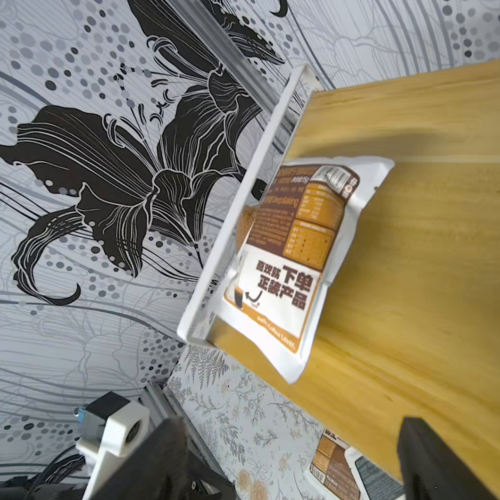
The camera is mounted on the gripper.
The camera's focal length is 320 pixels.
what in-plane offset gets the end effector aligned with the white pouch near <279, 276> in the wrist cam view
Left by 0.8 centimetres, up by 0.2 centimetres.

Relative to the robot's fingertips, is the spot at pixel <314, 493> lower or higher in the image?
Lower.

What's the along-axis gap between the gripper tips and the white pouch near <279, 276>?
8.4 centimetres.

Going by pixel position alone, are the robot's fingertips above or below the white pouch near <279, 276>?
Below.

